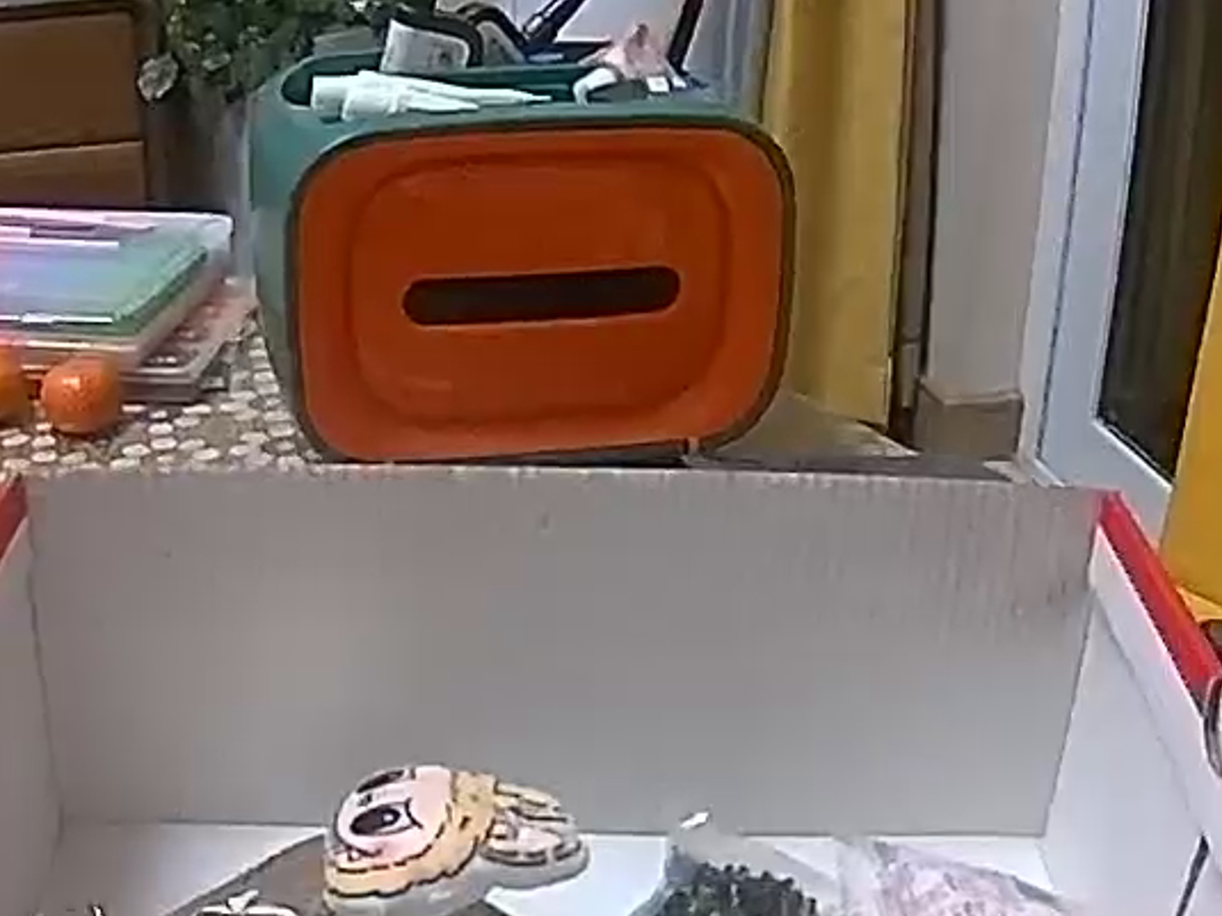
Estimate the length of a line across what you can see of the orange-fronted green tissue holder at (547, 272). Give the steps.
Physical size ≈ 19.3 cm
Opposite edges: (256, 256), (791, 256)
Apparent size = 791 − 256 = 535 px
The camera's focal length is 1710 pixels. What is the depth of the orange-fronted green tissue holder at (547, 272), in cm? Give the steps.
Distance from the camera = focal length × physical size / apparent size = 1710 × 19.3 / 535 = 61.7 cm
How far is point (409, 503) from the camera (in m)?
0.411
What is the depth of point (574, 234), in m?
0.586
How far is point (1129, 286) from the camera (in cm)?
157.0
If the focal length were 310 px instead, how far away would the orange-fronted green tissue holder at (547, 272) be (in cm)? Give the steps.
Distance from the camera = focal length × physical size / apparent size = 310 × 19.3 / 535 = 11.2 cm
